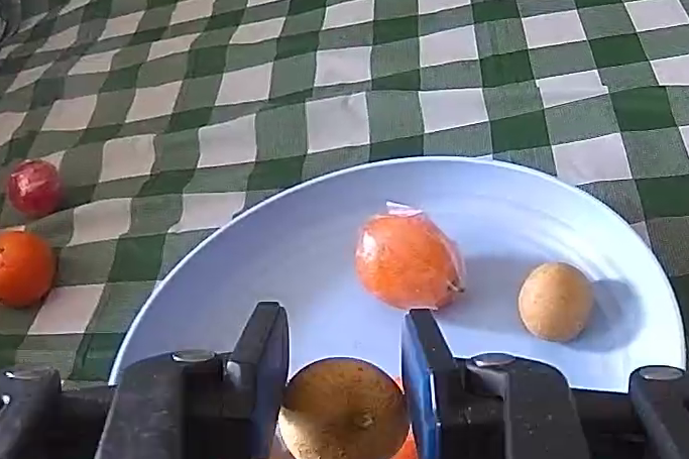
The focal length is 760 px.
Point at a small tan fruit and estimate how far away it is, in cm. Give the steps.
Location: (558, 298)
Edges: (541, 338), (568, 265)
Size in the image = √((568 - 541)² + (338 - 265)²) = 78 px
Physical size ≈ 2.7 cm
Depth = focal length · physical size / size in the image = 760 · 2.7 / 78 = 26.3 cm
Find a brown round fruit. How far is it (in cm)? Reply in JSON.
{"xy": [345, 425], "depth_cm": 12.5}
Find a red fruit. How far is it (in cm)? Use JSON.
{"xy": [31, 184], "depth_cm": 39.2}
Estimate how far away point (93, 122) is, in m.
0.468
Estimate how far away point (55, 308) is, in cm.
34.1
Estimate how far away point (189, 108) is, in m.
0.451
